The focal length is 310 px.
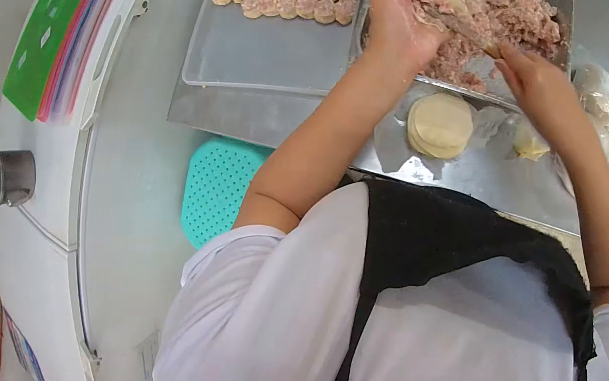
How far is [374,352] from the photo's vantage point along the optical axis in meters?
0.159

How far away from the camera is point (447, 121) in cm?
40.2

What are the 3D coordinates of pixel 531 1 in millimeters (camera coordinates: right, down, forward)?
(332, -308, 322)

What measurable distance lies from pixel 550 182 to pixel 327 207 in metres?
0.448

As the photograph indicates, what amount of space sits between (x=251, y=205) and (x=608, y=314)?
39.5cm

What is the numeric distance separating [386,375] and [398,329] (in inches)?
1.23

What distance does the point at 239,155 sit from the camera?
31.64 inches

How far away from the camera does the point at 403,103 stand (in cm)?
43.7

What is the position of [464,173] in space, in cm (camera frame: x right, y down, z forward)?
(25.3, -2.9, 45.0)

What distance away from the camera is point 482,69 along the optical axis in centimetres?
42.4

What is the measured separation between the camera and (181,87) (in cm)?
56.4

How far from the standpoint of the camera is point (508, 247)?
0.209m

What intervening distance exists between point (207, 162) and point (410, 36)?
679 millimetres

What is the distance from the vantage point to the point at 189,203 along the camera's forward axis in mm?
855

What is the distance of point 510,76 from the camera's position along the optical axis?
10.55 inches

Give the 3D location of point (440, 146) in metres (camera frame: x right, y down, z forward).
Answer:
(0.189, -0.064, 0.405)
